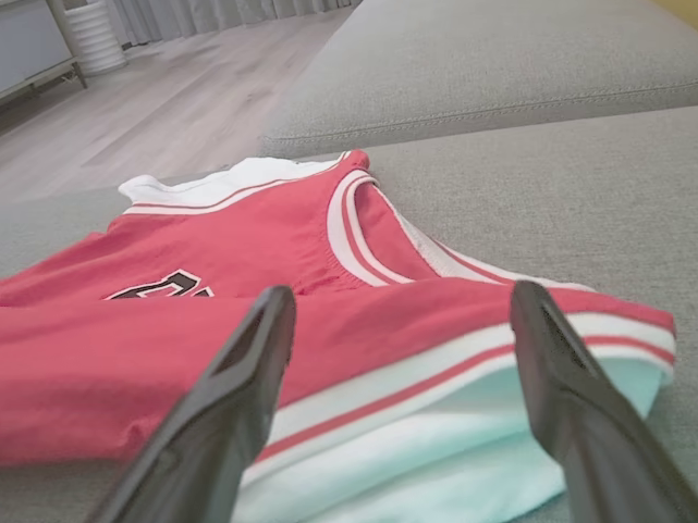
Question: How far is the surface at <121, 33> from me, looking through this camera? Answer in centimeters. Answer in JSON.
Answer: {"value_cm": 383.2}

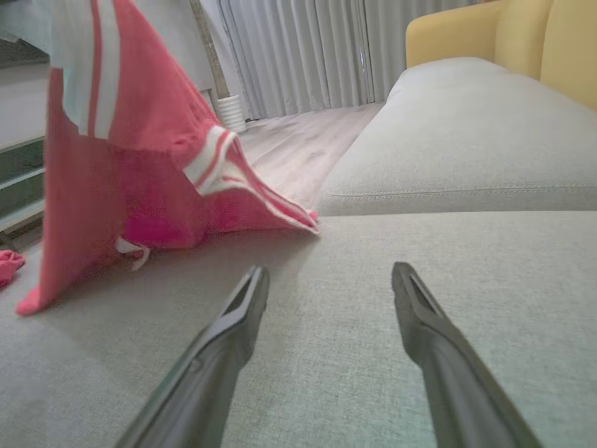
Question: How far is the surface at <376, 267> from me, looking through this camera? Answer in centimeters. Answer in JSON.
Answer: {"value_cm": 24.0}

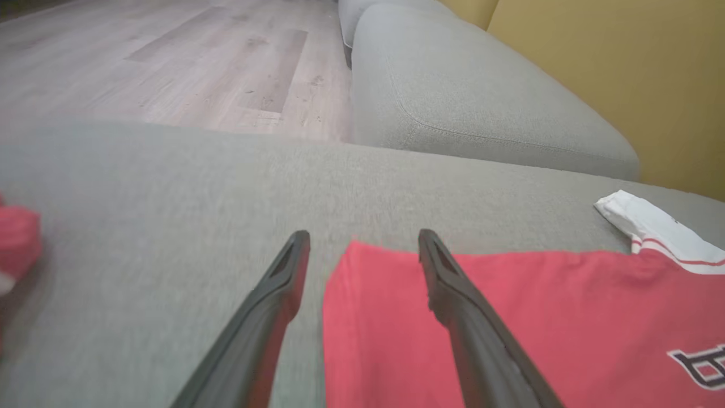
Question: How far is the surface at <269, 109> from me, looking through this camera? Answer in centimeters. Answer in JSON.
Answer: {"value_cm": 105.2}

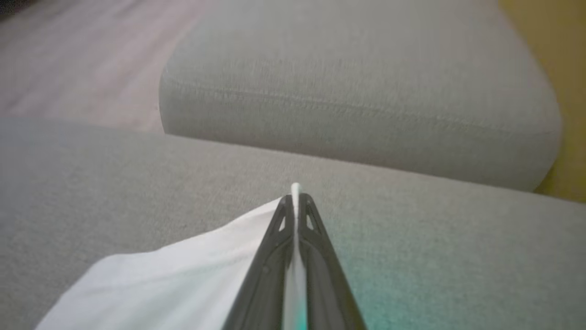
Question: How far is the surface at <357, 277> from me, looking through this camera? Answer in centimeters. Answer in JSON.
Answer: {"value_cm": 11.7}

